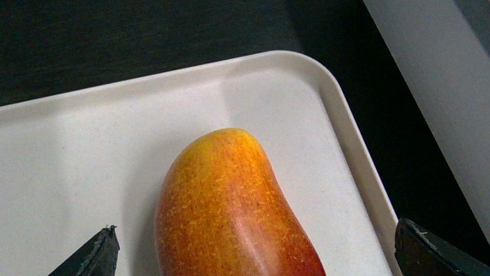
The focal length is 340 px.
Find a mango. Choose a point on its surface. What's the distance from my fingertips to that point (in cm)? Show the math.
Where the fingertips would meet: pixel (254, 229), depth ~ 10.0 cm
Mango: pixel (241, 257), depth ~ 11.8 cm
Forward = object depth - fingertip depth = 11.8 - 10.0 = 1.8 cm
Right of the fingertips ~ -0.3 cm
Down from the fingertips ~ 1.4 cm
Straight-line distance = sqrt(forward**2 + right**2 + down**2) = sqrt(1.8**2 + (-0.3)**2 + 1.4**2) = 2.3 cm
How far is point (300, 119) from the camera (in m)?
0.199
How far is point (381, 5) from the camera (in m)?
0.184
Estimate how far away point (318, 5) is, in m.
0.233
